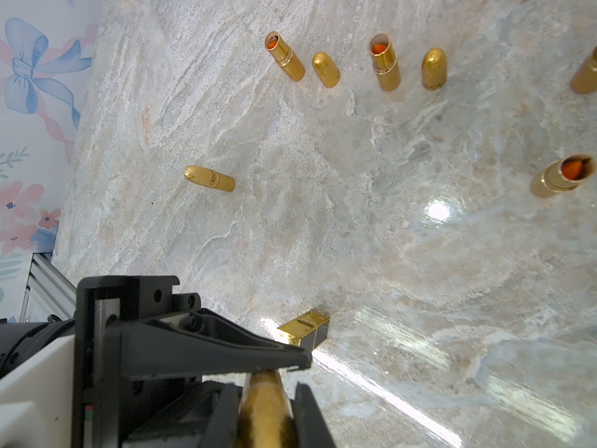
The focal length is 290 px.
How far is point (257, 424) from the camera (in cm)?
7.5
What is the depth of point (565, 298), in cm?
21.0
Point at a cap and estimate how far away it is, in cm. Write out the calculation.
Position in the image: (266, 423)
Edge pixels: (237, 431), (296, 431)
Apparent size = 296 - 237 = 59 px
True size: about 1.5 cm
Distance from the camera = focal length * true size / apparent size = 290 * 1.5 / 59 = 7.4 cm
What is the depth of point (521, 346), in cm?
22.2
